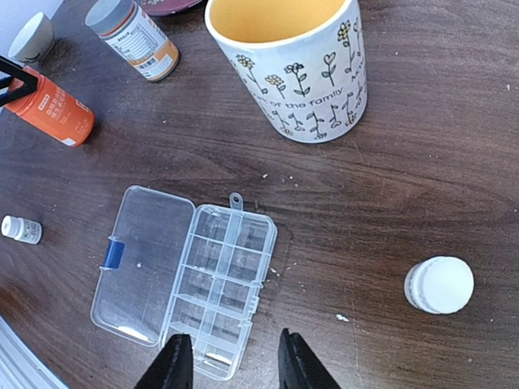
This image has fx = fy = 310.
Horizontally, is the gripper to the left or right of the cap near (440, 283) in the frame? Answer: Left
Does the orange bottle have to be shifted right or left in the frame to come in line with the gripper? Answer: Right
to bring the cap near (440, 283) to the orange bottle, closer to camera or farther from camera? Answer: Farther
Which vertical image direction gets the gripper out of the way of the orange bottle? Answer: Down
